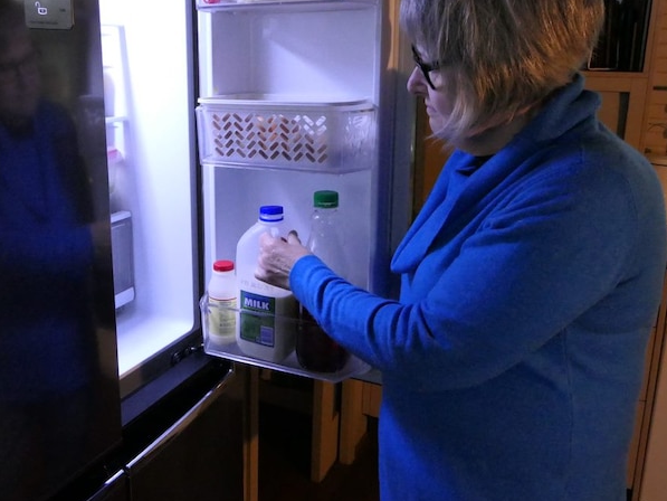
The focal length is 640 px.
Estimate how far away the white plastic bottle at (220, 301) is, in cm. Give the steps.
Edges: (222, 259), (222, 342)
Actual size ≈ 17.2 cm
Size in pixels = 342 - 259 = 83 px
Depth = focal length × actual size / size in pixels = 640 × 17.2 / 83 = 132.6 cm
